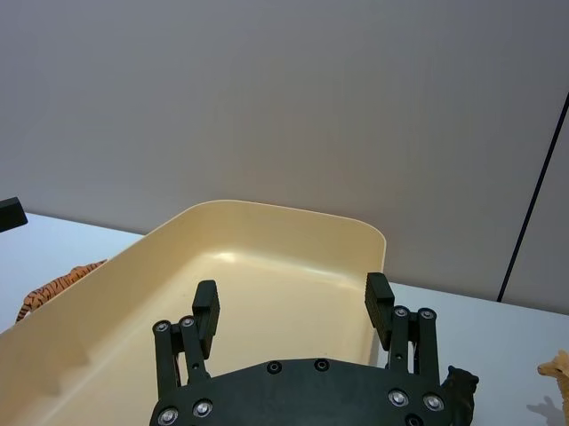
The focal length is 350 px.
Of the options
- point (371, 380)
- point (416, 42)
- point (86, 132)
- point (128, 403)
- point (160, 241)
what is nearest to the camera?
point (371, 380)

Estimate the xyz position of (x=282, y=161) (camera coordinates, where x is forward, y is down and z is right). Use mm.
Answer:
(434, -63, -5)

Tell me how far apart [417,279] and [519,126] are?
0.210 meters

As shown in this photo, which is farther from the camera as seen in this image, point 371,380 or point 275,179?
point 275,179

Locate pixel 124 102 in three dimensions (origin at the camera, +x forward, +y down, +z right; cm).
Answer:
(46.4, -14.8, -21.6)

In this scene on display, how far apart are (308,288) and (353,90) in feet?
0.780

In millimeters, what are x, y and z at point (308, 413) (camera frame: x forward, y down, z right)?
(100, 58, 7)

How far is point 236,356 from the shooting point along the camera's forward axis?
338mm

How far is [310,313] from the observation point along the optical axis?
0.392 metres

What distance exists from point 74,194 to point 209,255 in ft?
0.869

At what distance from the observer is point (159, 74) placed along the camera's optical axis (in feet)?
1.424

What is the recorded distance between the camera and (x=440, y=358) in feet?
1.121

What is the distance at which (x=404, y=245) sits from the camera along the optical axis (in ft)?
1.422

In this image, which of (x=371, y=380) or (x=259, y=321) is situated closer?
(x=371, y=380)

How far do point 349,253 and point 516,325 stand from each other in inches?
7.83

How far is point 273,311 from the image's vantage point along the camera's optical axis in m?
0.395

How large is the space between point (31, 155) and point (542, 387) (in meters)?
0.723

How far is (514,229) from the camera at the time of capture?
0.387 m

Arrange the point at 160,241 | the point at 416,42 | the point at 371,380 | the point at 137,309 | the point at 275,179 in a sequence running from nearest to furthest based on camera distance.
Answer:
the point at 371,380 → the point at 416,42 → the point at 137,309 → the point at 160,241 → the point at 275,179

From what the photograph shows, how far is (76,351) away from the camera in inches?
12.02

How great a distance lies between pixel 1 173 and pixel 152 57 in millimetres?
373

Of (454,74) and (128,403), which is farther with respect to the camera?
(454,74)

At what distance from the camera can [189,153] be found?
467 millimetres
